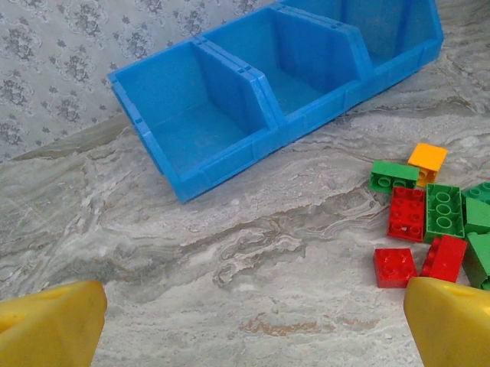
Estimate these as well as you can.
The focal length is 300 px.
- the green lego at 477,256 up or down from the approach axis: down
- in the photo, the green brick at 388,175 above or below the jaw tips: above
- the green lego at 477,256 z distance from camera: 254 millimetres
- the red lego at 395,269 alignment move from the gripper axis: right by 131 millimetres / down by 117 millimetres
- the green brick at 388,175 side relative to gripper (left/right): right
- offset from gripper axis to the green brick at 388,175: right by 150 millimetres / down by 62 millimetres
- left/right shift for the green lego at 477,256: right by 193 millimetres
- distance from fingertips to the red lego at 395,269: 228 millimetres
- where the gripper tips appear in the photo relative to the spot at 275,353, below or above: above
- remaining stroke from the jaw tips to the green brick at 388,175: 234 millimetres
